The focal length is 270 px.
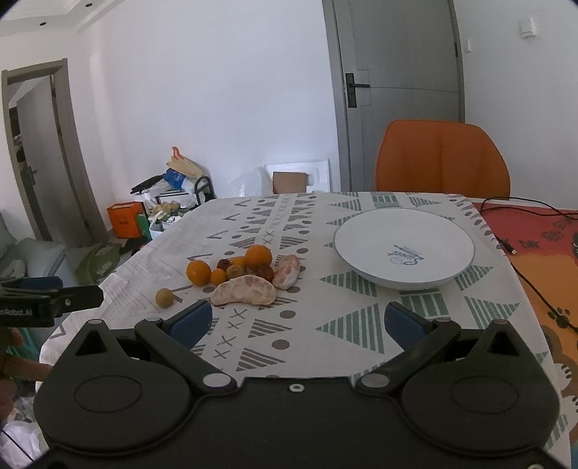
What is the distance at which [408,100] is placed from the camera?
1483 mm

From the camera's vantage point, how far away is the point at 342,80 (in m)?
1.51

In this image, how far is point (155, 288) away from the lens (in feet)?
1.27

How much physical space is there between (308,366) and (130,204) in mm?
2546

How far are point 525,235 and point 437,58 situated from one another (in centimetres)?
153.7

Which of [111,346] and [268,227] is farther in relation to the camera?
[268,227]

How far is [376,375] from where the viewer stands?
2.29 inches

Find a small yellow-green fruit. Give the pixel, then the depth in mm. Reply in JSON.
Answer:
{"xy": [164, 298], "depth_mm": 344}

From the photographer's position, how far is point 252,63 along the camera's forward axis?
1.56 metres

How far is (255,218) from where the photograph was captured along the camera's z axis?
578 millimetres

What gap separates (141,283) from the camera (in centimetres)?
40.3

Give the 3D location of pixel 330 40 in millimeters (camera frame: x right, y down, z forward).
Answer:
(214, -1278, 1384)

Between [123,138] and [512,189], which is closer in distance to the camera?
[512,189]

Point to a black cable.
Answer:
(538, 293)

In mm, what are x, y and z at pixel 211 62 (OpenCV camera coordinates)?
(-625, -1289, 1588)

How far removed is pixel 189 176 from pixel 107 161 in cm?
119.5

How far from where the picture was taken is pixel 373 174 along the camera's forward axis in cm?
177.5

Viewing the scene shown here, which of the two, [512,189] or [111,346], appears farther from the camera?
[512,189]

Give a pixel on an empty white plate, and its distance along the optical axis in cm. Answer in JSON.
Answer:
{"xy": [404, 248], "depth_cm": 40.3}

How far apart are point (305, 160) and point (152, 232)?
1.24m
